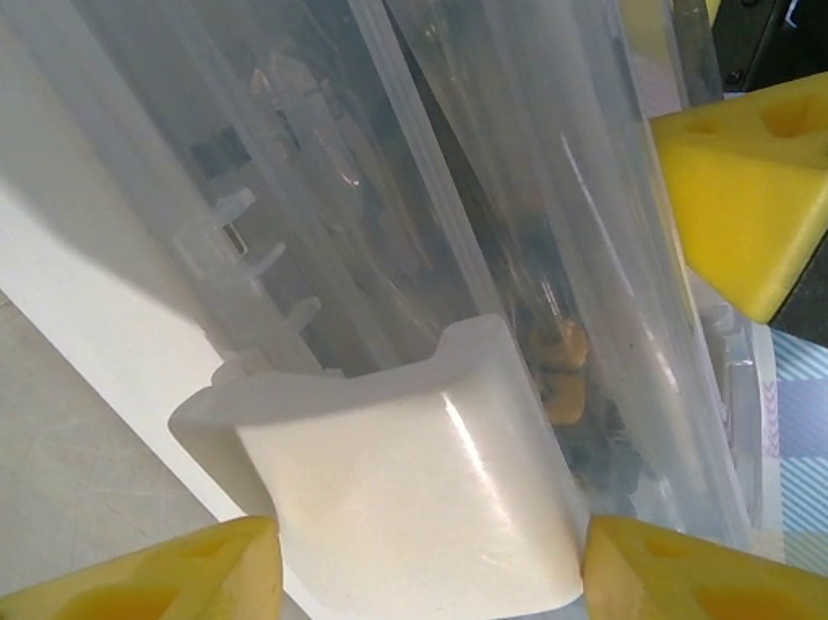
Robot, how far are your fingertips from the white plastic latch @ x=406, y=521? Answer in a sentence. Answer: Right now, the white plastic latch @ x=406, y=521 is 0.008 metres from the gripper tips.
